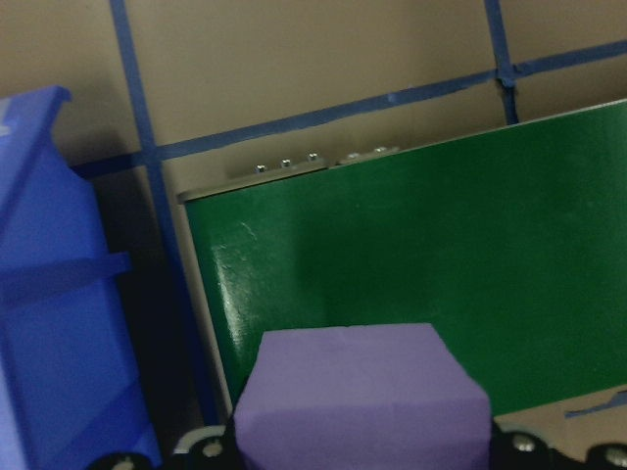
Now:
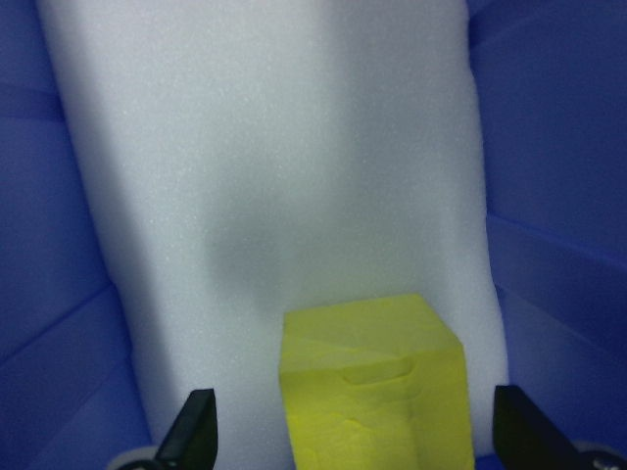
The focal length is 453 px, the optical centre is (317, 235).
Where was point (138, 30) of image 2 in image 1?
out of view
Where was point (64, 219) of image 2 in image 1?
out of view
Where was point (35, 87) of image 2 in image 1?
out of view
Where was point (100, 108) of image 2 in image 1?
out of view
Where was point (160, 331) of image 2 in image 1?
out of view
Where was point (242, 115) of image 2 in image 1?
out of view
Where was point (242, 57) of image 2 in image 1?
out of view
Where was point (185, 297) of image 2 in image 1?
out of view
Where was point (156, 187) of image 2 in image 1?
out of view
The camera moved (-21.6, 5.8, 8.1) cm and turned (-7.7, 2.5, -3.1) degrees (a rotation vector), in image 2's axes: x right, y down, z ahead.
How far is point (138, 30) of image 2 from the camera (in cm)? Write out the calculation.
Same point in image 1: out of view, so can't triangulate
Depth by eye ≈ 19.3 cm
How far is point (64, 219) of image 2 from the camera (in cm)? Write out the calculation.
Same point in image 1: out of view, so can't triangulate
Depth by eye ≈ 18.9 cm
